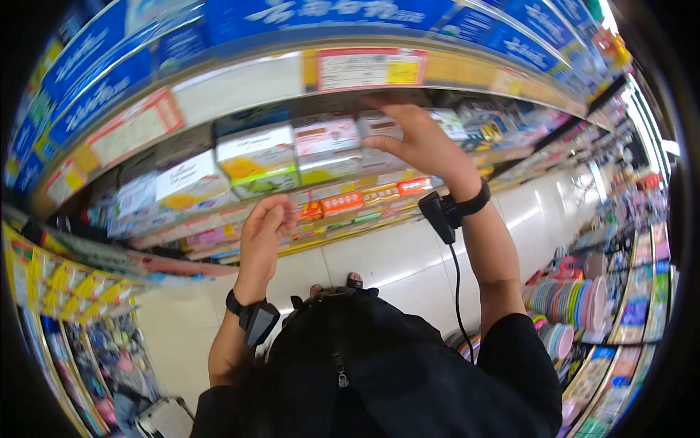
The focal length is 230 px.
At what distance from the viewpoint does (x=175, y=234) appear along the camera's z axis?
34.2 centimetres

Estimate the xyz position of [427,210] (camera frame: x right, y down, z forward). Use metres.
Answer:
(0.101, -0.011, 0.281)

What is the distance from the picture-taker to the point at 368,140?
26.9 centimetres

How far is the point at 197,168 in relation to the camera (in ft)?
0.754

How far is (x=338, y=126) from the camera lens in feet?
0.988

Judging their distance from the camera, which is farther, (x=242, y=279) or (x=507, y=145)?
(x=507, y=145)

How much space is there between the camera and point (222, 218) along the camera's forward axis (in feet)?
1.184

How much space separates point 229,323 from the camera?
0.890ft

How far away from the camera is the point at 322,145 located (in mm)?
293

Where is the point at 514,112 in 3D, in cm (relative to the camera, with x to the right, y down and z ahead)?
(37.9, -23.9, 36.5)

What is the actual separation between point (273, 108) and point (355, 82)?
0.525 feet

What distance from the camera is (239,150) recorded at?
239mm

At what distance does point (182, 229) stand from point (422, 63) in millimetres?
453

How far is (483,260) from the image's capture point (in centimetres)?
28.8

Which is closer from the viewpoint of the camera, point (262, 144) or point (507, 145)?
point (262, 144)

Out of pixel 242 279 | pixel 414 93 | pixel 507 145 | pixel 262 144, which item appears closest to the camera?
pixel 262 144

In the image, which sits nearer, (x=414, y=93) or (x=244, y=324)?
(x=244, y=324)

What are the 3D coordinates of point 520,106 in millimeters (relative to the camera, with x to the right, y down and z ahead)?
(378, -243, 339)

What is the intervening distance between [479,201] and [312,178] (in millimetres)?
254

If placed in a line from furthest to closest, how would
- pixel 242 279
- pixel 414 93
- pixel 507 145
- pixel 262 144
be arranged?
1. pixel 507 145
2. pixel 414 93
3. pixel 242 279
4. pixel 262 144

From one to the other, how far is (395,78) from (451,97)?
0.837ft

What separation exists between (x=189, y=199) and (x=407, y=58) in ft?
1.066
